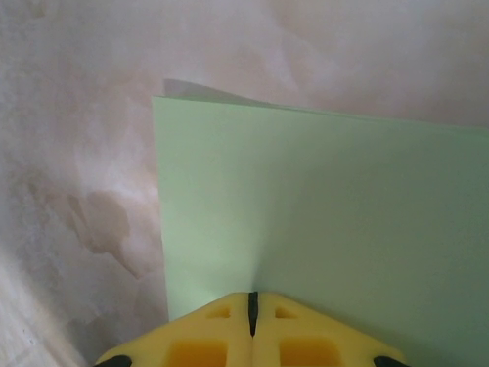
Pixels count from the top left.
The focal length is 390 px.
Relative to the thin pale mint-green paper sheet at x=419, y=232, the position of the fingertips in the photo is lower.
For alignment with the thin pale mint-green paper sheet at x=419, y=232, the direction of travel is right.
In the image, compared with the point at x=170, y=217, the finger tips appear lower.
